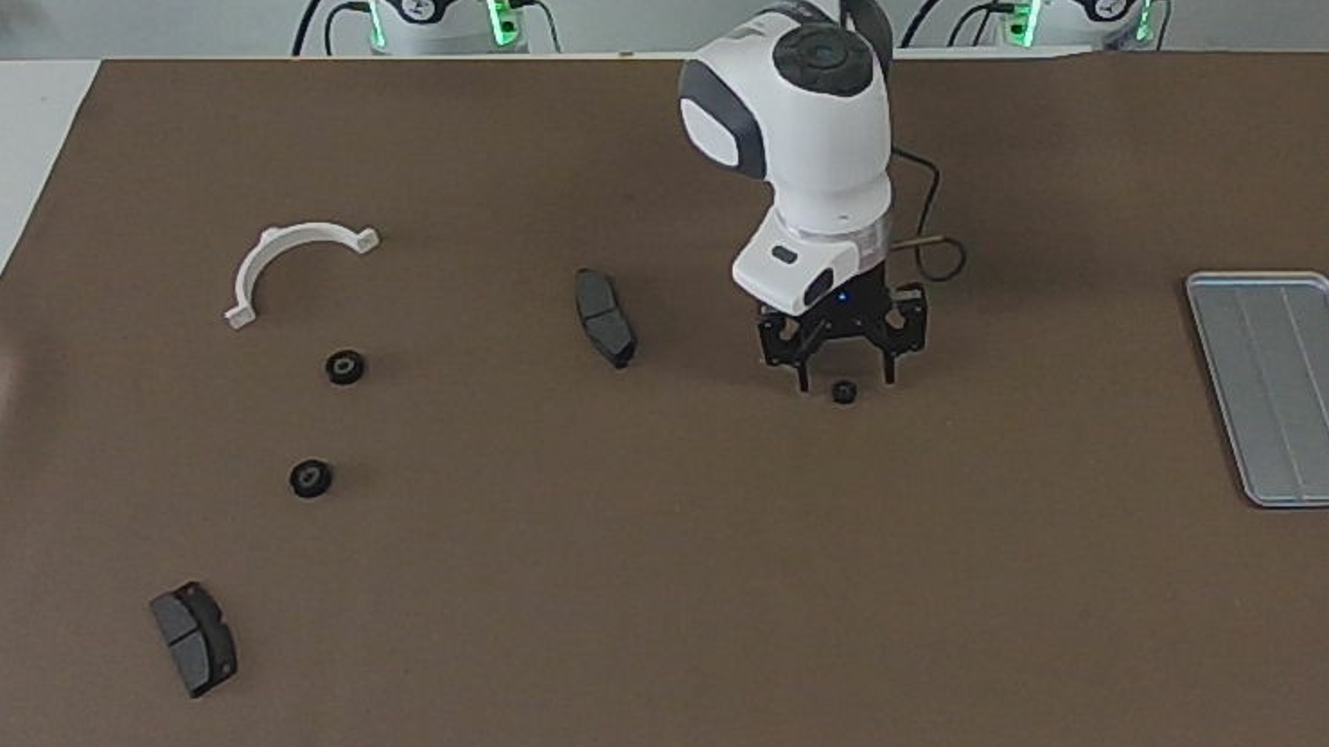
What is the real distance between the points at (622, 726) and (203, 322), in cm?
54.5
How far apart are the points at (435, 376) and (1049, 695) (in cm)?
58.5
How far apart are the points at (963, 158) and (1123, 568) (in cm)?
45.5
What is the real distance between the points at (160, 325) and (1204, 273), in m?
0.99
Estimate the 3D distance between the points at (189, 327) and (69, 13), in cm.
124.8
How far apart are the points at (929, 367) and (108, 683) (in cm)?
70.6
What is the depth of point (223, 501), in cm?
92.1
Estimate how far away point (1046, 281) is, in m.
1.07
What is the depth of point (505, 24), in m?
1.40
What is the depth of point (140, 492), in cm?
92.5
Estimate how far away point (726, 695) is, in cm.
83.9
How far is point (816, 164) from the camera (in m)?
0.76
